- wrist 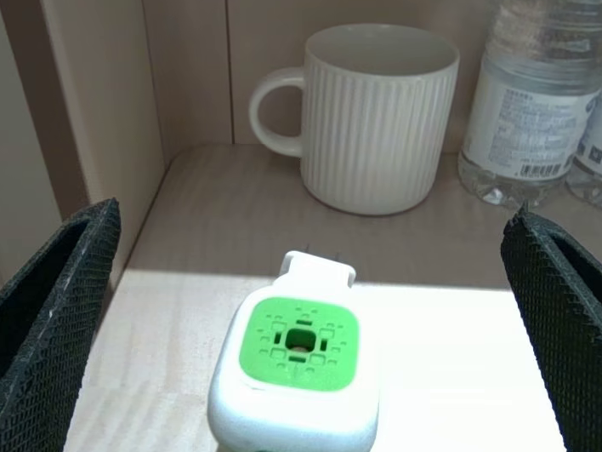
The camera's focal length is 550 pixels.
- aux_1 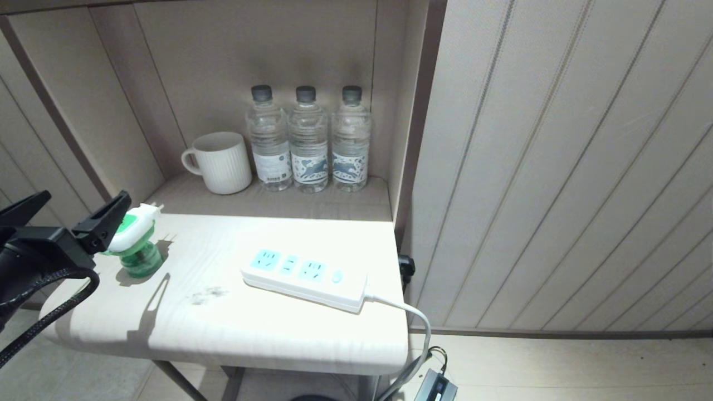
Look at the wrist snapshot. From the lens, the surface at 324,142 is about 0.351 m away.
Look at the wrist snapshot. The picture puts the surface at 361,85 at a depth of 0.317 m.
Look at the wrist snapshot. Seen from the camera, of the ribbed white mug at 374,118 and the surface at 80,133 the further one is the ribbed white mug at 374,118.
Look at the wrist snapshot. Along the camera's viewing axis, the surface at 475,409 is 0.250 m out.
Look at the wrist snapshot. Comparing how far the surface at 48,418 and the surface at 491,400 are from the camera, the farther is the surface at 491,400.
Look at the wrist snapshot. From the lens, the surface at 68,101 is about 0.259 m away.
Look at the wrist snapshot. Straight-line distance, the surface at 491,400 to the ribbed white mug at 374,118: 0.165 m.
